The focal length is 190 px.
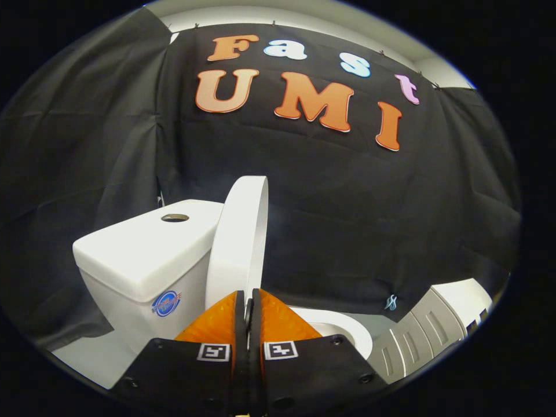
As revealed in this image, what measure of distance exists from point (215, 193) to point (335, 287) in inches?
42.86

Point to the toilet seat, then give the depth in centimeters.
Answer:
(343,330), 44.6 centimeters

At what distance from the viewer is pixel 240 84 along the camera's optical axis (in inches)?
32.00

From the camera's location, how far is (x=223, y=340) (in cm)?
6.8

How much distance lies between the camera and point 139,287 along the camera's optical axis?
12.5cm

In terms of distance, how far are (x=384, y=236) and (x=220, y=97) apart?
4.507 ft

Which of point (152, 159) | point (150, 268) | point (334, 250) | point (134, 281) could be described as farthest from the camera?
point (334, 250)

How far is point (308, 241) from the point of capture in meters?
1.082

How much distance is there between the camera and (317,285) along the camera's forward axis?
1.175 m

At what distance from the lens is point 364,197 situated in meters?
0.986

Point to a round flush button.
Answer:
(175, 218)

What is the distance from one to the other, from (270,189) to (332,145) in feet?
1.446

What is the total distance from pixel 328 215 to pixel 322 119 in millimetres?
603

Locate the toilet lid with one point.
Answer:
(242, 237)

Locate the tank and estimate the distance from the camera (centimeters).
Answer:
[149,255], 16.7 centimeters

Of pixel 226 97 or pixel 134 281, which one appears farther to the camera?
pixel 226 97

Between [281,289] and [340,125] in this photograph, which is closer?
[340,125]

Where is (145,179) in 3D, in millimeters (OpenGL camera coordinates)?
(-705, 189, -807)

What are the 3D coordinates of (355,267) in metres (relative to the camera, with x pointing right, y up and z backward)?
(0.533, -0.439, -1.116)

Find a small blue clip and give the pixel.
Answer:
(391, 302)

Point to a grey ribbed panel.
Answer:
(416,339)

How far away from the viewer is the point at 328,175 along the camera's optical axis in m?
0.966

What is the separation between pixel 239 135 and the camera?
0.926 metres
